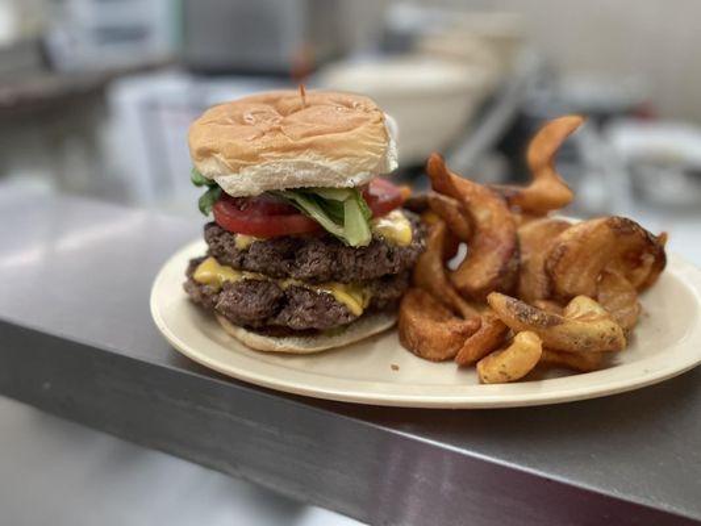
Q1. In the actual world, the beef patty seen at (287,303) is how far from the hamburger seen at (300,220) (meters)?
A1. 0.041

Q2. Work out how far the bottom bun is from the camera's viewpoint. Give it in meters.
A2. 0.515

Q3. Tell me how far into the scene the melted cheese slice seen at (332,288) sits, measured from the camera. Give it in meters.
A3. 0.517

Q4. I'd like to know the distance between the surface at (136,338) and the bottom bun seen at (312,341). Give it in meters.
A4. 0.092

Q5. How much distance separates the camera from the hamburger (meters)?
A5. 0.514

